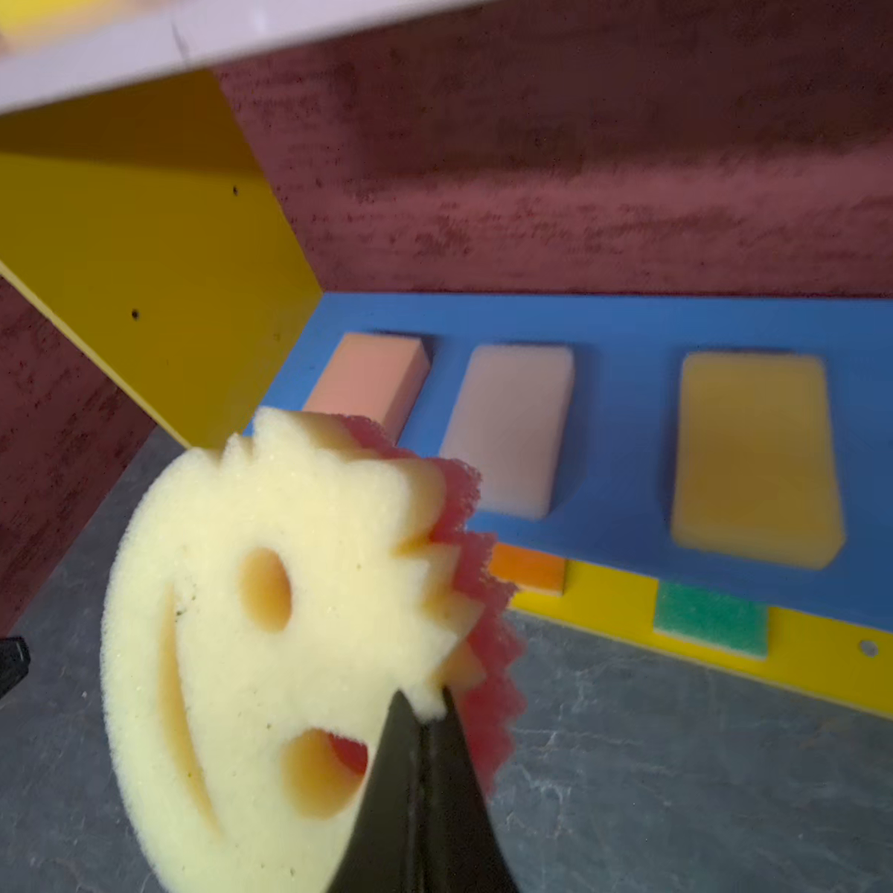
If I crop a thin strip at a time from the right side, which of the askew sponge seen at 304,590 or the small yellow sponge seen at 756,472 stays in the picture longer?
The askew sponge
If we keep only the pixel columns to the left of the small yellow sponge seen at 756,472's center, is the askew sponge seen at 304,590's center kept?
Yes
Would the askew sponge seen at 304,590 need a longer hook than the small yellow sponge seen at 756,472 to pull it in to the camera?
No
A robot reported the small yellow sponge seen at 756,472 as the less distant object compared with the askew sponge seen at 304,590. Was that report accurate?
No
